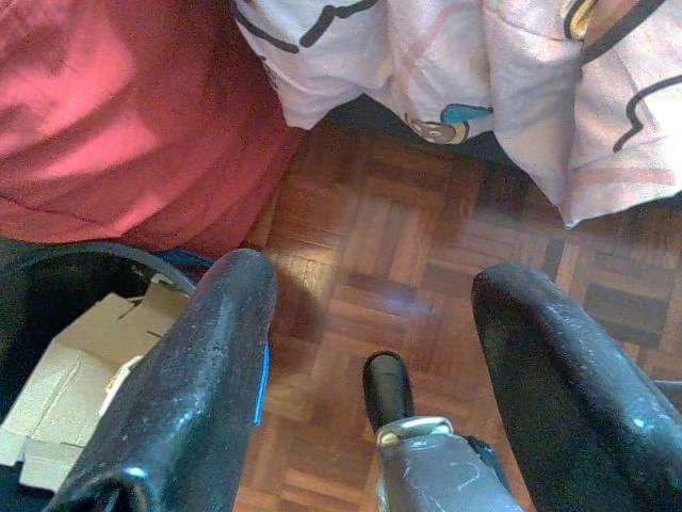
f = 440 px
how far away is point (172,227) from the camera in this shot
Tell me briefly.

The camera sees point (172,227) at a depth of 45 cm.

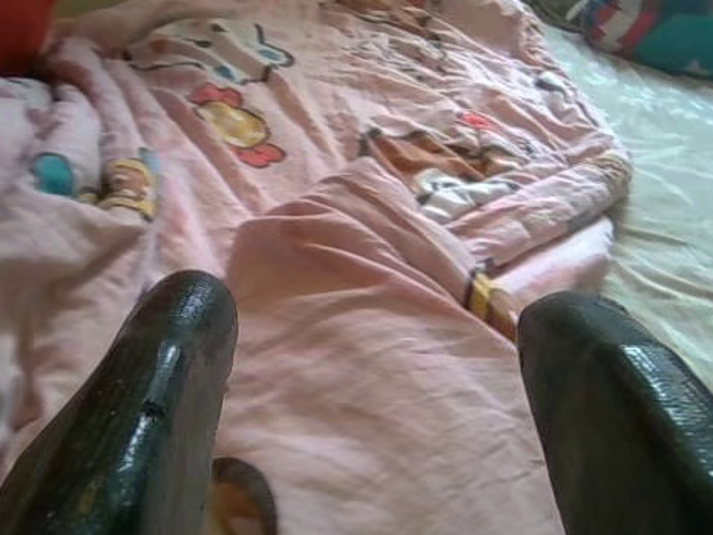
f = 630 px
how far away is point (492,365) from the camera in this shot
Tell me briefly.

The camera sees point (492,365) at a depth of 30 cm.

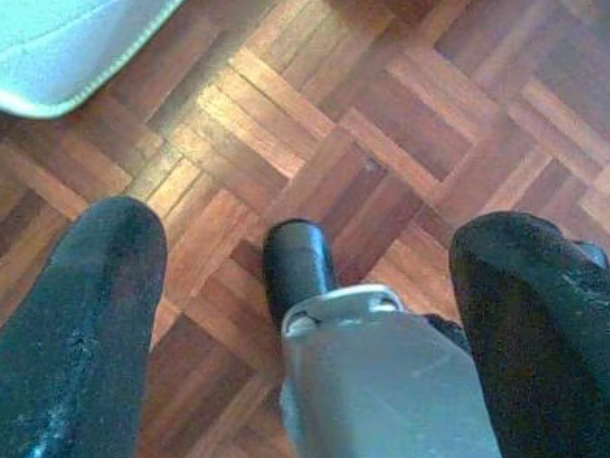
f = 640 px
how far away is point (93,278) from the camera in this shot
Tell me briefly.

The camera sees point (93,278) at a depth of 7 cm.

